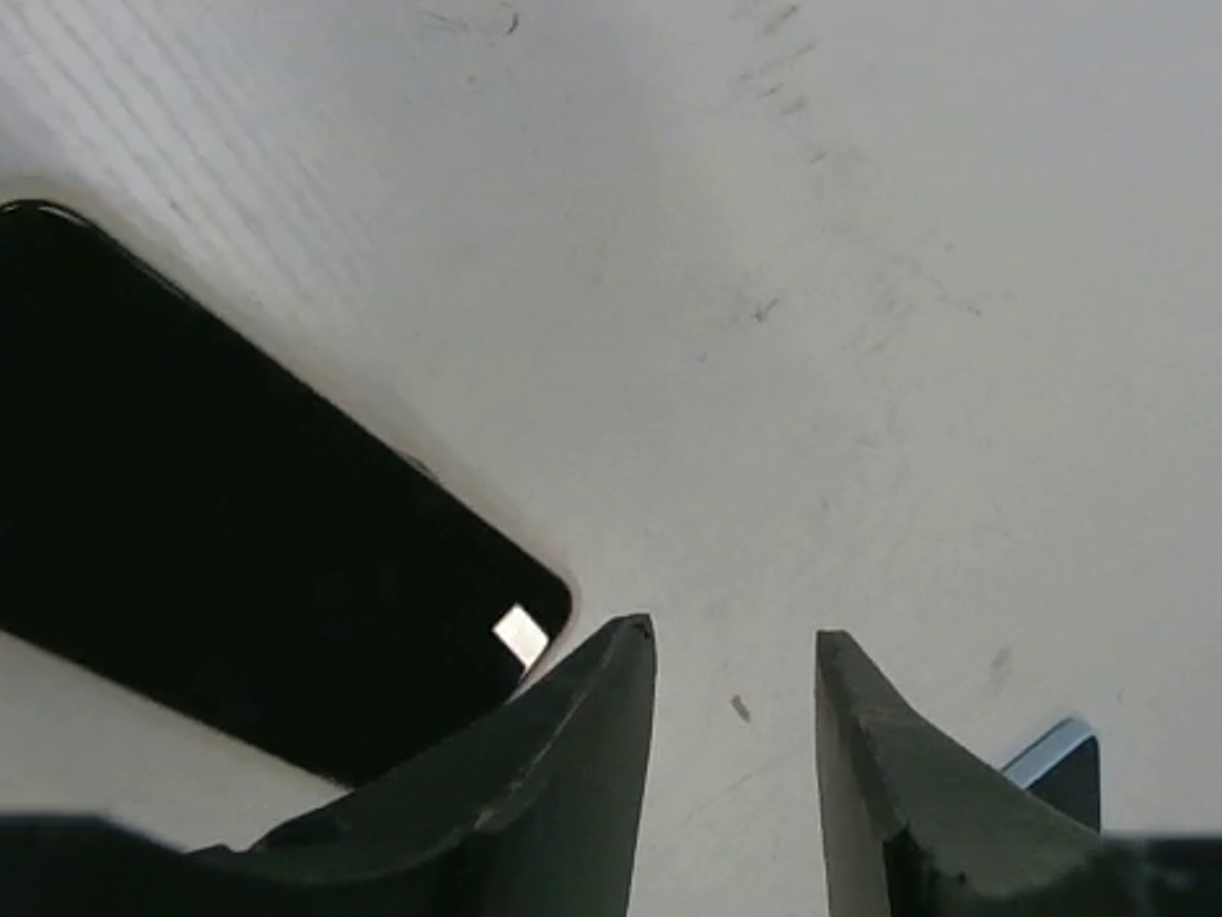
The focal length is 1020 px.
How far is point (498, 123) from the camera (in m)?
0.223
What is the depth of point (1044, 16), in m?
0.314
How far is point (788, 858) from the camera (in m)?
0.362
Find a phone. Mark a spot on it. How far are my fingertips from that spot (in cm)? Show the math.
Where the fingertips would meet: at (729, 647), depth ≈ 14.9 cm
Phone: at (166, 516), depth ≈ 20.1 cm
Forward = object depth - fingertip depth = 20.1 - 14.9 = 5.2 cm
Right of the fingertips ≈ -11.4 cm
Down from the fingertips ≈ -2.0 cm
Total distance = √(forward² + right² + down²) = √(5.2² + (-11.4)² + (-2.0)²) = 12.7 cm
